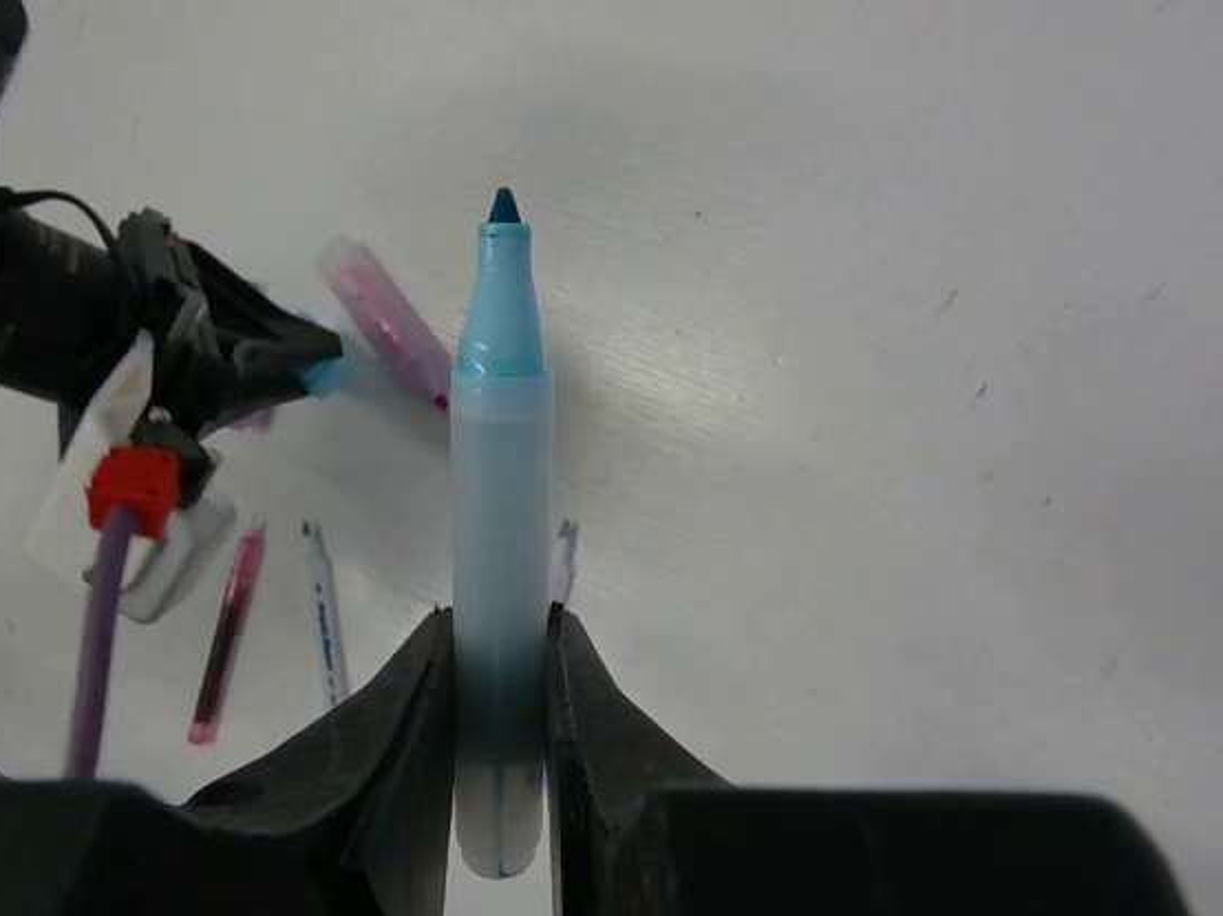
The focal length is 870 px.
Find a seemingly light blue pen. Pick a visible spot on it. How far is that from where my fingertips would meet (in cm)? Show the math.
Where the fingertips would meet: pixel (502, 633), depth ≈ 14.9 cm
Seemingly light blue pen: pixel (500, 409), depth ≈ 11.7 cm
Ahead = object depth − fingertip depth = 11.7 − 14.9 = -3.2 cm
Right of the fingertips ≈ 0.1 cm
Down from the fingertips ≈ -3.4 cm
Straight-line distance = √(ahead² + right² + down²) = √((-3.2)² + 0.1² + (-3.4)²) = 4.7 cm
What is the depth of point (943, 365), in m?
0.312
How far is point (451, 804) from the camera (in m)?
0.124
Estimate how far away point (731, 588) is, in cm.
34.0
